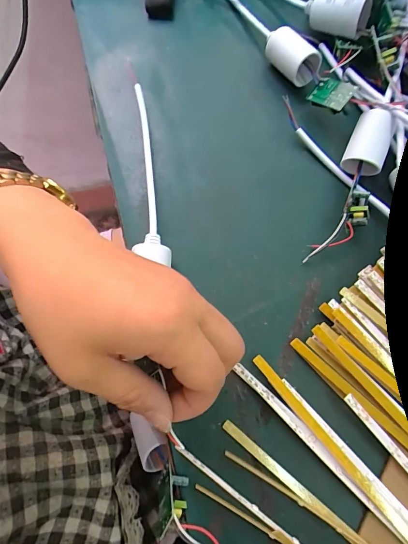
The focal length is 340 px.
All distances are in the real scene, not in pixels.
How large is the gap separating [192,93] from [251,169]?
0.089m

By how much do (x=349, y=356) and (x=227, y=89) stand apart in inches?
9.47

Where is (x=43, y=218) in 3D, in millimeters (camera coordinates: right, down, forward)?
(-81, -27, 174)

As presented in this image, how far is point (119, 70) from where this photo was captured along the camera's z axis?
0.979 ft

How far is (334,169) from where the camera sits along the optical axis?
27.3 centimetres

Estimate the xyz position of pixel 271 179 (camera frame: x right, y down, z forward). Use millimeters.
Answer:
(55, -75, 279)

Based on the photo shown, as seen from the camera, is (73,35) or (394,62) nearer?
(394,62)

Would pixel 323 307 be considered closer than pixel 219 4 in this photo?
Yes

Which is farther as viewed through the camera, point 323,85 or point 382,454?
point 323,85

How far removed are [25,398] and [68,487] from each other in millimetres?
71

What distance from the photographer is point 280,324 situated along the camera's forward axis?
9.50 inches

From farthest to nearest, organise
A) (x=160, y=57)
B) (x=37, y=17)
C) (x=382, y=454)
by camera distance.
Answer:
(x=37, y=17), (x=160, y=57), (x=382, y=454)

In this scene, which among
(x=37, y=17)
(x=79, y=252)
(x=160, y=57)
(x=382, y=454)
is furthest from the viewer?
(x=37, y=17)

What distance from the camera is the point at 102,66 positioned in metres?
0.306

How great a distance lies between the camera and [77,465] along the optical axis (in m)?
0.250

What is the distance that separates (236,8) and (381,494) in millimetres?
401

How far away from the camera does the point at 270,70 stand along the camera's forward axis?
305 mm

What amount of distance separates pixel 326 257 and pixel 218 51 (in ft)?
0.709

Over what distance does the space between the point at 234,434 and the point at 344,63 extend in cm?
30.3

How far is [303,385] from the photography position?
0.756ft

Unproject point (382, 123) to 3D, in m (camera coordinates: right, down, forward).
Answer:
(0.134, -0.111, 0.258)

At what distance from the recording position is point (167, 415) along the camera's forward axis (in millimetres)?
176

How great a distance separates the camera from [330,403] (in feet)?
0.753
